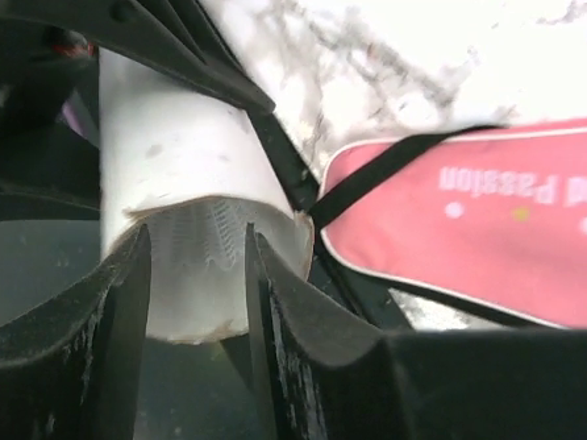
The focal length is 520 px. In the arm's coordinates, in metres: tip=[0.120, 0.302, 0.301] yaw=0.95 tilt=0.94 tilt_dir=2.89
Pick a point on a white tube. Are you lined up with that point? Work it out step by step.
White tube: pixel (186, 170)
Going straight down, the gripper lands at: (249, 227)
Gap right in the picture ≈ -0.005 m
Gap up in the picture ≈ 0.021 m
Picture right, in the arm's axes = (cos(yaw), sin(yaw)) = (cos(0.95), sin(0.95)) = (0.582, 0.813)
Picture up, in the arm's axes = (-sin(yaw), cos(yaw)) = (-0.813, 0.582)
Move = gap right × picture right + gap up × picture up = -0.005 × (0.582, 0.813) + 0.021 × (-0.813, 0.582) = (-0.020, 0.008) m
New position = tip + move = (0.120, 0.302) + (-0.020, 0.008) = (0.100, 0.310) m
Length of the move = √((-0.020)² + 0.008²) = 0.022 m
Lined up (within 0.02 m)? 0.022 ≥ 0.02, so no
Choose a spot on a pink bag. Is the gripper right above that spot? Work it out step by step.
Pink bag: pixel (511, 220)
Going straight down, the gripper lands at: (249, 227)
Gap right in the picture ≈ 0.091 m
Gap up in the picture ≈ -0.016 m
Picture right, in the arm's axes = (cos(yaw), sin(yaw)) = (cos(0.95), sin(0.95)) = (0.582, 0.813)
Picture up, in the arm's axes = (-sin(yaw), cos(yaw)) = (-0.813, 0.582)
Move = gap right × picture right + gap up × picture up = 0.091 × (0.582, 0.813) + (-0.016) × (-0.813, 0.582) = (0.066, 0.065) m
New position = tip + move = (0.120, 0.302) + (0.066, 0.065) = (0.186, 0.367) m
Length of the move = √(0.066² + 0.065²) = 0.093 m
Lined up (within 0.02 m)? 0.093 ≥ 0.02, so no
